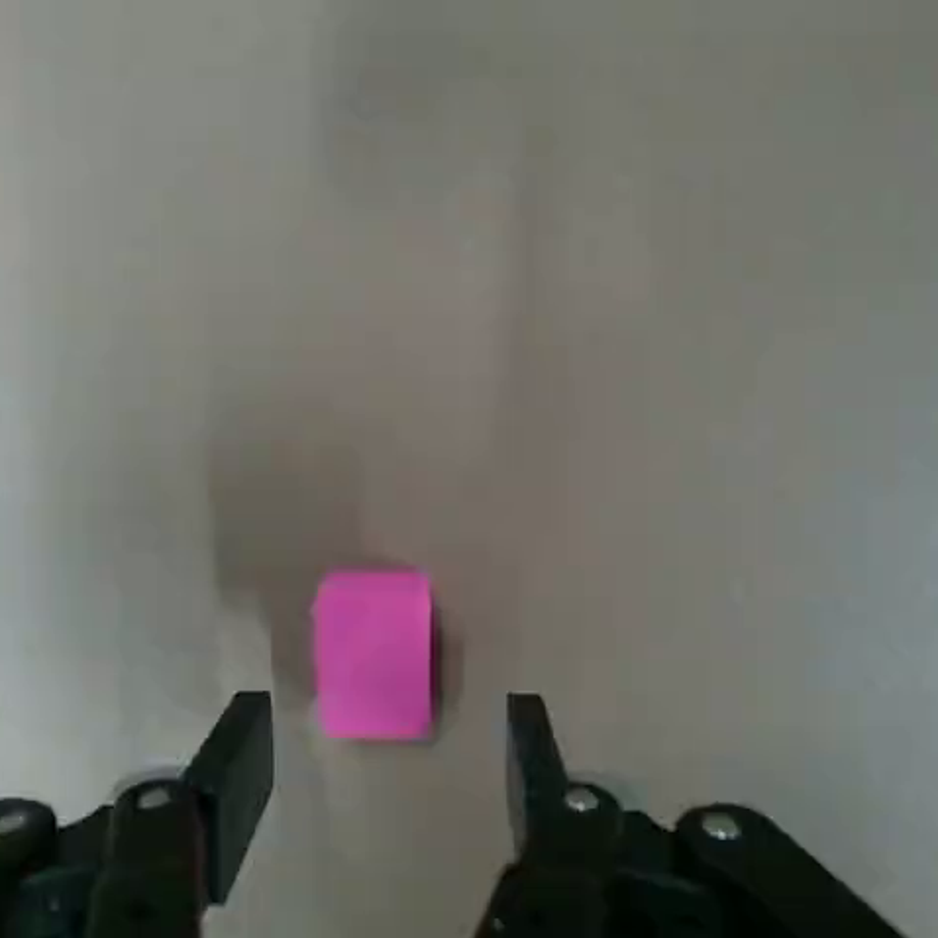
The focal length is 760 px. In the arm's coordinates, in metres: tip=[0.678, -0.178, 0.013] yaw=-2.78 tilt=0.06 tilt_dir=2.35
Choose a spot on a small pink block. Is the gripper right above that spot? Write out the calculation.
Small pink block: pixel (373, 617)
Where the gripper would land: (391, 722)
Error right in the picture ~ -0.003 m
Error up in the picture ~ 0.023 m
Picture right, in the arm's axes = (cos(yaw), sin(yaw)) = (cos(-2.78), sin(-2.78)) = (-0.935, -0.354)
Picture up, in the arm's axes = (-sin(yaw), cos(yaw)) = (0.354, -0.935)
Move = error right * picture right + error up * picture up = -0.003 * (-0.935, -0.354) + 0.023 * (0.354, -0.935) = (0.011, -0.020) m
Goal = tip + move = (0.678, -0.178) + (0.011, -0.020) = (0.689, -0.198) m
Length of the move = sqrt(0.011**2 + (-0.020)**2) = 0.023 m
Lined up (within 0.02 m)? 0.023 >= 0.02, so no
